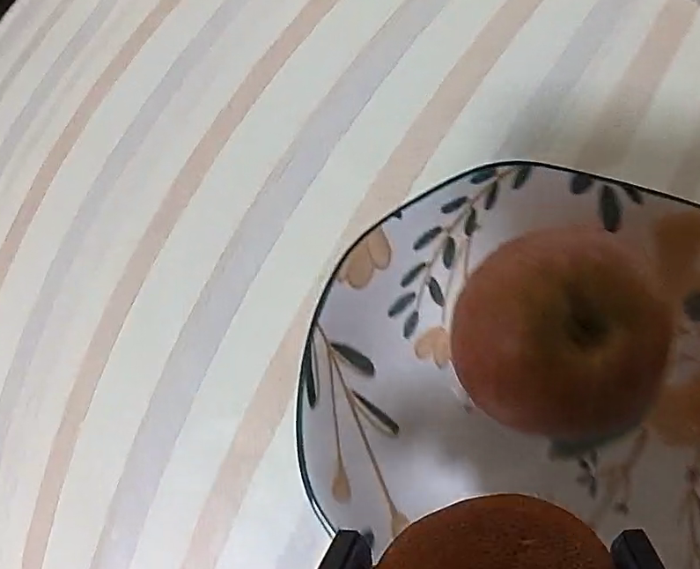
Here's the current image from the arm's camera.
point (x=187, y=336) vs point (x=92, y=48), which is further away -> Point (x=92, y=48)
camera to point (x=342, y=473) distance pls
Use centimetres. A rough figure will do. Don't use digits. -> Sixteen centimetres
How far does the camera sit from point (x=388, y=474)? Use centimetres. A rough figure will do. Don't use digits. -> Seventeen centimetres
Work out which of point (x=268, y=70) and point (x=607, y=487) is closer to the camera. -> Point (x=607, y=487)
Is point (x=134, y=127) less than 60 centimetres out from the lens? -> Yes
How far off is point (x=342, y=473) from point (x=607, y=487)? Use centimetres. A rough figure will do. Don't use digits. -> Nine centimetres
Estimate the true distance between point (x=92, y=48) and point (x=134, y=127). Use centimetres. A rough figure will do. Don't use digits. -> Seven centimetres
